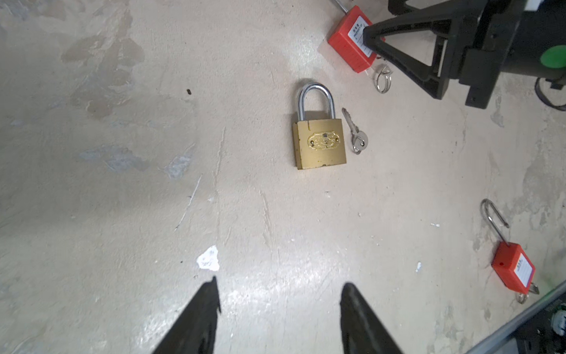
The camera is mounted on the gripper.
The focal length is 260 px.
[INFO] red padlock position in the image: 350,44
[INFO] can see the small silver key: true
